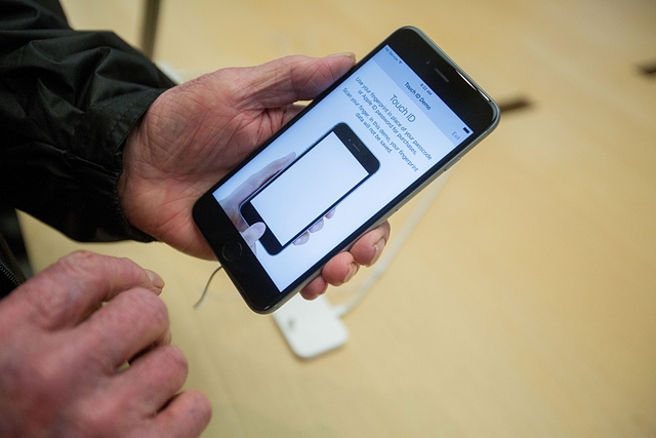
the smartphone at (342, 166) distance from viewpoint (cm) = 29.3
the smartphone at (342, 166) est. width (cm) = 6.8
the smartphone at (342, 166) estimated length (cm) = 15.4
